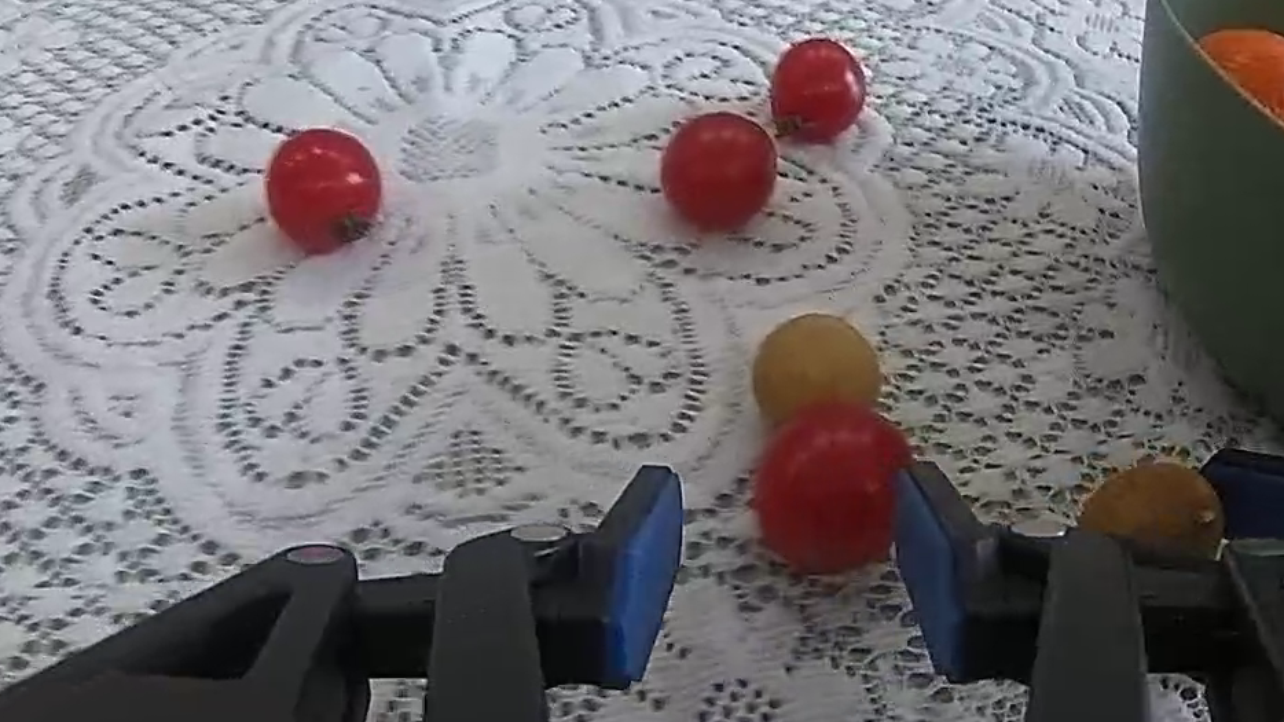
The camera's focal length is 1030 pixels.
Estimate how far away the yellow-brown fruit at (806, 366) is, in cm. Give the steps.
True span ≈ 2.6 cm
Edges: (752, 381), (874, 349)
Span in pixels = √((874 − 752)² + (381 − 349)²) = 126 px
Distance from the camera = focal length × true span ÷ span in pixels = 1030 × 2.6 ÷ 126 = 21.3 cm
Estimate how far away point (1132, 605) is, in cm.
8.7
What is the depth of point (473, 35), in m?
0.335
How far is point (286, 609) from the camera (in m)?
0.082
